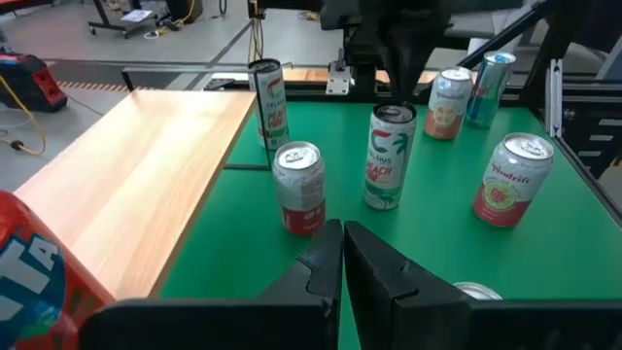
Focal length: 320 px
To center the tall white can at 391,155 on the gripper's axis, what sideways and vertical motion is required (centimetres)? right 8.7, then down 5.4
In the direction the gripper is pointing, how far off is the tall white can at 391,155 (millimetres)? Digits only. 289
